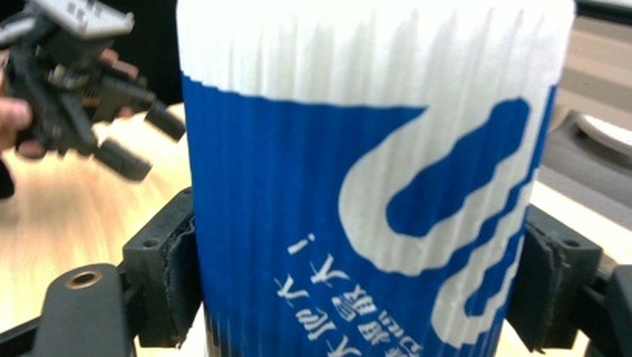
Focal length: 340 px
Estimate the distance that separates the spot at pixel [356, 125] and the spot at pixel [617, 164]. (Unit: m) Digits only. 2.070
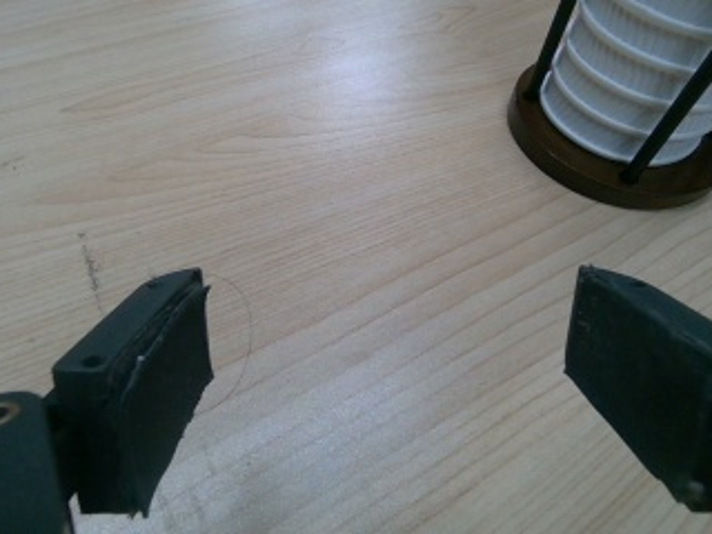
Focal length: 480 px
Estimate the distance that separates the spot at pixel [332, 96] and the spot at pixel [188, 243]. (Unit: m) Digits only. 0.113
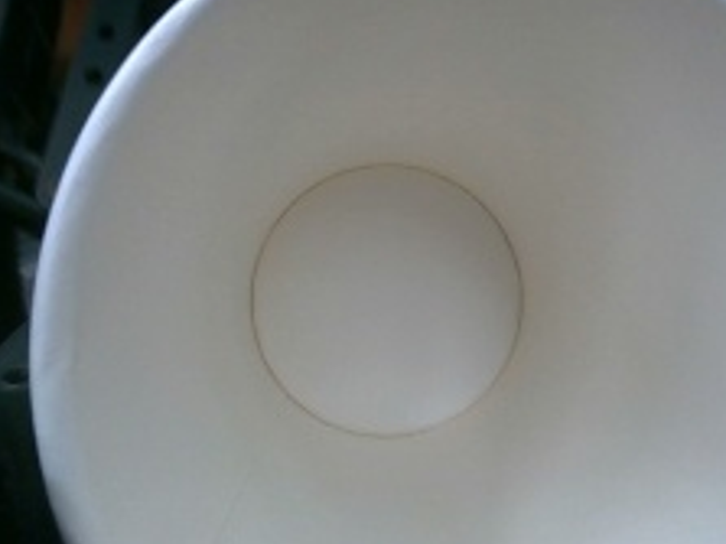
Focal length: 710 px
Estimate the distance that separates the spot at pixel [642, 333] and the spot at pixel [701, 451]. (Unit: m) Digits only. 0.017
